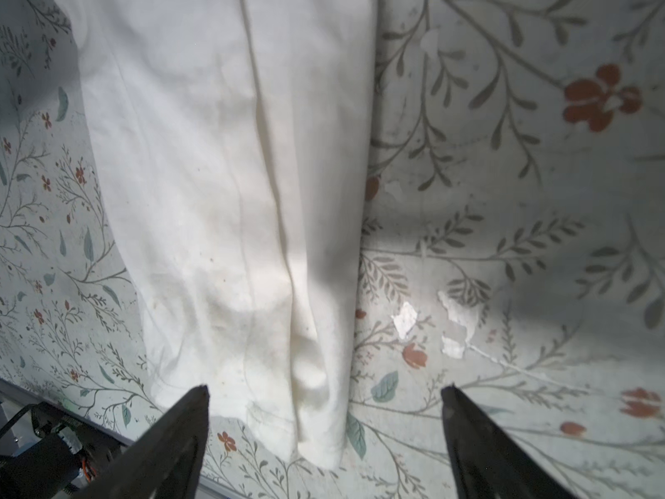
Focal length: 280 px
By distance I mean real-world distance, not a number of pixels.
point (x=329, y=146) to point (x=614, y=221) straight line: 10.5cm
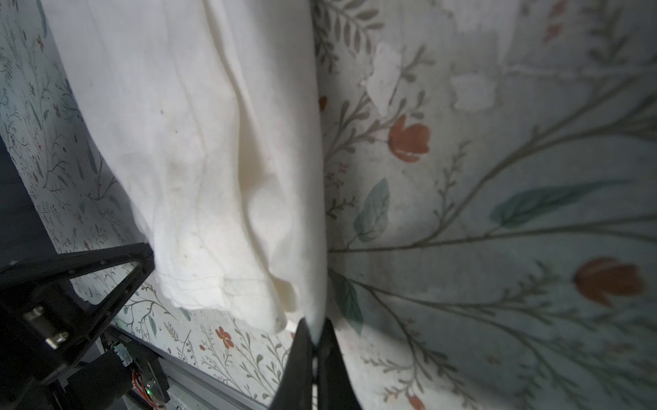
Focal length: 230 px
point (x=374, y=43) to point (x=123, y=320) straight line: 44.3cm
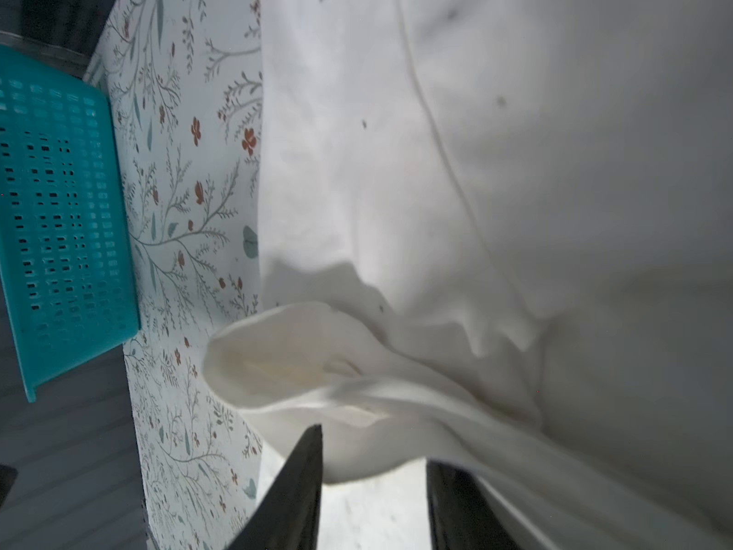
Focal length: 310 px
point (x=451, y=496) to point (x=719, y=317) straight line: 6.4cm
